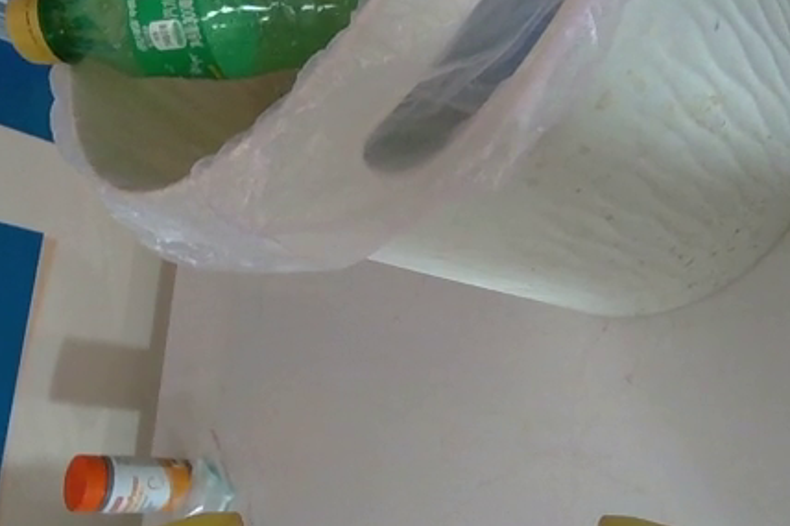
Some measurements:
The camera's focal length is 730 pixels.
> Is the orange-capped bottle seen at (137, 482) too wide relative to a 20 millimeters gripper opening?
yes
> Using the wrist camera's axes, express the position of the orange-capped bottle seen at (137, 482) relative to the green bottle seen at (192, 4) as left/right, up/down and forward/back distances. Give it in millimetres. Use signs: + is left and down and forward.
[174, 287, 407]
